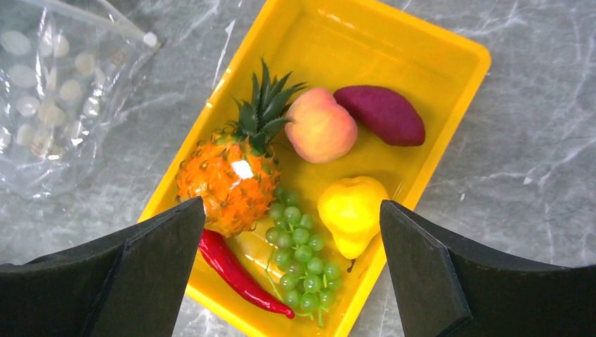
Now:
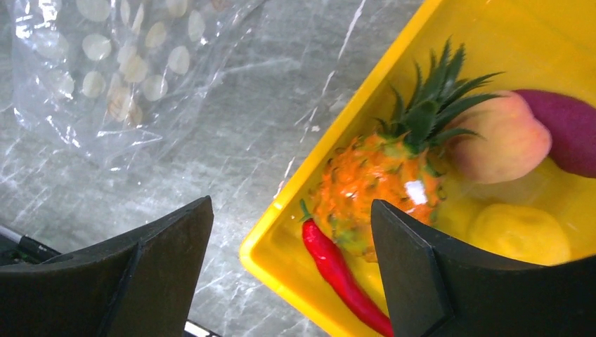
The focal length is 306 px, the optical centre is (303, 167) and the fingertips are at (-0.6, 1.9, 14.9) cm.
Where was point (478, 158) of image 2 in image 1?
[299, 139]
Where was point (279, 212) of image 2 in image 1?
[156, 206]
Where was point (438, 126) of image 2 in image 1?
[264, 119]
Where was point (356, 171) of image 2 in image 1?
[196, 160]
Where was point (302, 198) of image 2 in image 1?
[177, 194]
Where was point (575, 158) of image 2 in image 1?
[385, 131]
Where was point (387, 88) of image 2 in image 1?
[229, 98]
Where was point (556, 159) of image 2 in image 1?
[379, 136]
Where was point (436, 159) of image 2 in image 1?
[264, 144]
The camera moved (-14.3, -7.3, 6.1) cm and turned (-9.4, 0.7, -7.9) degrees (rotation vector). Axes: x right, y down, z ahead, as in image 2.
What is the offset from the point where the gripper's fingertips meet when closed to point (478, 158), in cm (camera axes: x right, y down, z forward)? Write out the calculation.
Same point in image 1: (299, 139)
Lens distortion: small
With the camera's turn undone = (299, 139) rotated by (9.4, -0.7, 7.9) degrees = (303, 87)
Parallax in x = 303 − 478 = -175 px
Pixels from centre = 303 − 303 = 0 px
Depth = (focal length × move right − pixels from centre × move ahead) / parallax = (306 × (-14.3) − 0 × 6.1) / (-175) = (-4375.8 − 0) / (-175) = -4375.8 / (-175) = 25.0 cm
Right of the camera = (x − centre x) × depth / focal length = (478 − 303) × 25.0 / 306 = 14.3 cm
Down from the camera = (y − centre y) × depth / focal length = (158 − 167) × 25.0 / 306 = -0.7 cm
Offset = (right, down, depth) − fingertips = (14.3, -0.7, 25.0) − (-0.6, 1.9, 14.9) = (14.9, -2.6, 10.1) cm
Would closing now pinch that exact spot? no
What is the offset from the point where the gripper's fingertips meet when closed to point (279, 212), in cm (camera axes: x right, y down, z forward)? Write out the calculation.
Same point in image 1: (156, 206)
Lens distortion: small
With the camera's turn undone = (156, 206) rotated by (9.4, -0.7, 7.9) degrees = (151, 135)
Parallax in x = 151 − 279 = -128 px
Pixels from centre = 151 − 303 = -152 px
Depth = (focal length × move right − pixels from centre × move ahead) / parallax = (306 × (-14.3) − (-152) × 6.1) / (-128) = (-4375.8 − (-927.2)) / (-128) = -3448.6 / (-128) = 26.9 cm
Right of the camera = (x − centre x) × depth / focal length = (279 − 303) × 26.9 / 306 = -2.1 cm
Down from the camera = (y − centre y) × depth / focal length = (212 − 167) × 26.9 / 306 = 4.0 cm
Offset = (right, down, depth) − fingertips = (-2.1, 4.0, 26.9) − (-0.6, 1.9, 14.9) = (-1.5, 2.1, 12.0) cm
Would closing now pinch that exact spot? no
